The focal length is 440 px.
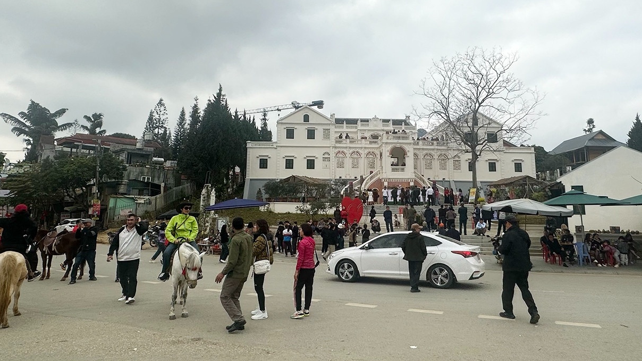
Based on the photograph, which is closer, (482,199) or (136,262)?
(136,262)

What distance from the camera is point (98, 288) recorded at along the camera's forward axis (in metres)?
11.0

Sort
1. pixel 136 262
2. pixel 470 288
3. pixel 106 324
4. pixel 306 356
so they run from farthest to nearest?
pixel 470 288, pixel 136 262, pixel 106 324, pixel 306 356

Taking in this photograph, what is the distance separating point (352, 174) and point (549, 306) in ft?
131

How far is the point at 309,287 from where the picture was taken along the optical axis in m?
7.72

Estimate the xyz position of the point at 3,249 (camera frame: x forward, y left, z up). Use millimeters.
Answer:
(7467, 5010, -1058)

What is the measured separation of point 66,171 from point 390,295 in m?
38.4

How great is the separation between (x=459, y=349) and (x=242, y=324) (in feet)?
10.1

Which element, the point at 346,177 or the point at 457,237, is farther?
the point at 346,177

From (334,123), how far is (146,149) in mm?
28898

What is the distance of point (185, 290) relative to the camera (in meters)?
7.92

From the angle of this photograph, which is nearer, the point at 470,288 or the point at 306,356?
the point at 306,356

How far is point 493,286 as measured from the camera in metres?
11.5

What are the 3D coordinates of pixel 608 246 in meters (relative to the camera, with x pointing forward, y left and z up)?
(16.36, -10.96, -2.50)

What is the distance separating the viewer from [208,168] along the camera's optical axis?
157 feet

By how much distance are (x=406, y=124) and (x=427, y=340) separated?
56.5 metres

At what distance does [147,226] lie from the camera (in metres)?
9.18

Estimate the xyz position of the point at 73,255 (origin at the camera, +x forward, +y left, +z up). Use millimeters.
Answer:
(12347, 6500, -1937)

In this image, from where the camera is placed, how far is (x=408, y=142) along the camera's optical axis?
4702 cm

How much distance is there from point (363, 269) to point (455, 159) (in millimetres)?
39770

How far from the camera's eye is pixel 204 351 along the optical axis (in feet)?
18.6

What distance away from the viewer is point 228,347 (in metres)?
5.82

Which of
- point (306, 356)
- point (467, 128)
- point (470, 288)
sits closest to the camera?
point (306, 356)
